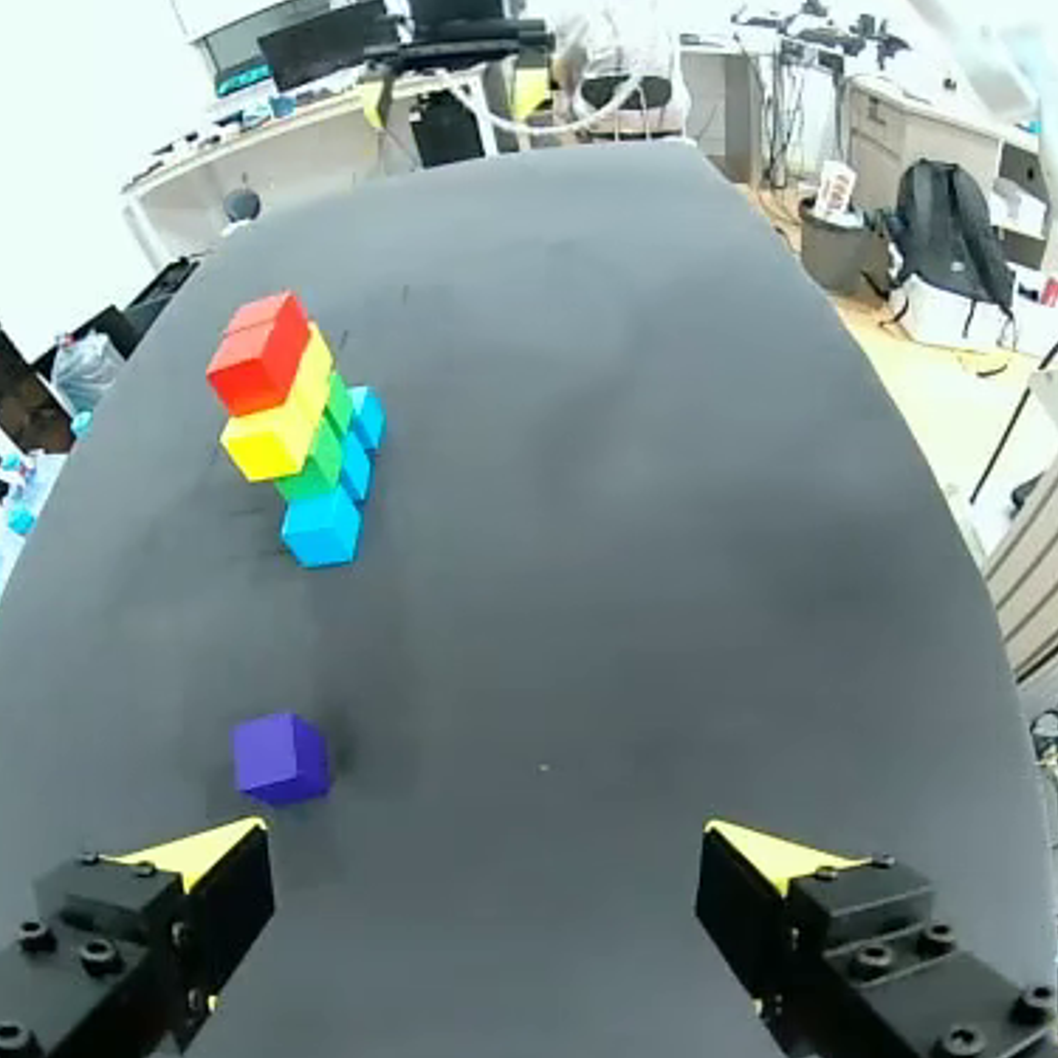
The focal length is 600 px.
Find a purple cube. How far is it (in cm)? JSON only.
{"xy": [280, 754], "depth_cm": 23.0}
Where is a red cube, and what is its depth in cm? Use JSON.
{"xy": [258, 359], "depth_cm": 22.9}
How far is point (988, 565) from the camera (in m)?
0.510
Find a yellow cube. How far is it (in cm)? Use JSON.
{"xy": [269, 444], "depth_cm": 25.3}
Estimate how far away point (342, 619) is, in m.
0.294
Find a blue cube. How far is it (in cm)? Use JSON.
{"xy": [320, 529], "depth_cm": 29.2}
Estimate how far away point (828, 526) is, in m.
0.262
